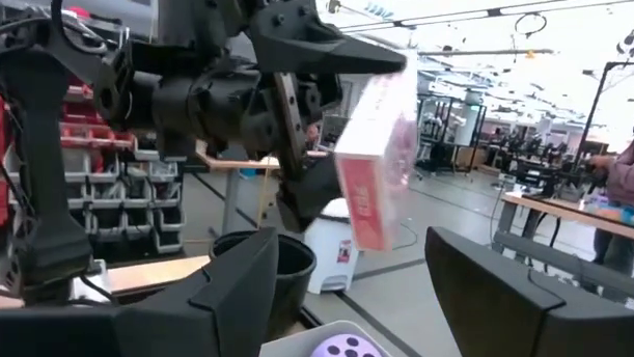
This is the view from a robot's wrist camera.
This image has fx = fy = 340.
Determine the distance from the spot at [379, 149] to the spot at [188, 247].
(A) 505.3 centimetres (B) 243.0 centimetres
(B) 243.0 centimetres
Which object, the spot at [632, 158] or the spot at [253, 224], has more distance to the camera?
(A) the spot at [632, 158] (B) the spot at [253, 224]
(B) the spot at [253, 224]
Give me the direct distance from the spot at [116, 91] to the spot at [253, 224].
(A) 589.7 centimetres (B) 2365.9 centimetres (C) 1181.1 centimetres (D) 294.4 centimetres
(D) 294.4 centimetres
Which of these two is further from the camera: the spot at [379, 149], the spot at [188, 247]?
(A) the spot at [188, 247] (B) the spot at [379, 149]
(A) the spot at [188, 247]
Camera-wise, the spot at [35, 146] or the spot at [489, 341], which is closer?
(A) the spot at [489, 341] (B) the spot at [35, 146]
(A) the spot at [489, 341]
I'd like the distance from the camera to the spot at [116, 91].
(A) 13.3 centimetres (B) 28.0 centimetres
(B) 28.0 centimetres
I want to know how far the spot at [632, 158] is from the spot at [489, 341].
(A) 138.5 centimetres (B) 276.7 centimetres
(B) 276.7 centimetres
